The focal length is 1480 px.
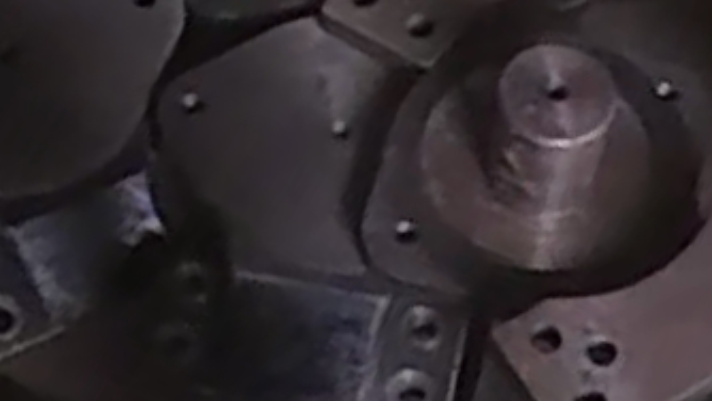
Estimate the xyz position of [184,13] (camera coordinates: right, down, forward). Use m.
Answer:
(-0.085, -0.092, 0.740)

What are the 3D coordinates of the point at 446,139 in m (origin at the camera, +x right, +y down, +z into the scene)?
(0.041, -0.027, 0.664)

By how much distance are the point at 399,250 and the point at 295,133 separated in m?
0.084

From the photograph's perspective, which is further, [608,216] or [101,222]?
[101,222]

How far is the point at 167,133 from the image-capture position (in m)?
0.709

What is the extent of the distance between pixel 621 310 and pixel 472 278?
0.249 ft

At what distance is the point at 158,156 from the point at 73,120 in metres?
0.044

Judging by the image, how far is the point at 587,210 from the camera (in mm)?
649

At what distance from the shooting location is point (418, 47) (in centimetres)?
69.0

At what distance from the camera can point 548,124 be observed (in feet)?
1.998

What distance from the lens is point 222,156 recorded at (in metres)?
0.701

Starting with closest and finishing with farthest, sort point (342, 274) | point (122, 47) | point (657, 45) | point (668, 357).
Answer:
1. point (668, 357)
2. point (342, 274)
3. point (122, 47)
4. point (657, 45)

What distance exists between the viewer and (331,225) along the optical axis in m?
0.668

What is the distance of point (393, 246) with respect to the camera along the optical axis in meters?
0.652

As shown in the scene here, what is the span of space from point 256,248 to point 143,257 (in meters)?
0.066

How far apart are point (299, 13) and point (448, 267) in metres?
0.162

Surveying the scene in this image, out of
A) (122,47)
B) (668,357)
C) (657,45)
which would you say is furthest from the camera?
(657,45)

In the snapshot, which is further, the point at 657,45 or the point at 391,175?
the point at 657,45

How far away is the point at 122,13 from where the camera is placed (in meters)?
0.734

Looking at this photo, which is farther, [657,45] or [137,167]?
[657,45]

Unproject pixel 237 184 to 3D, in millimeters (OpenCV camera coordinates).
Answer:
(-55, -7, 697)

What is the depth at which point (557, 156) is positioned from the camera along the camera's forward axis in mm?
615

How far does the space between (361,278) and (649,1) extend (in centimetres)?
27.1
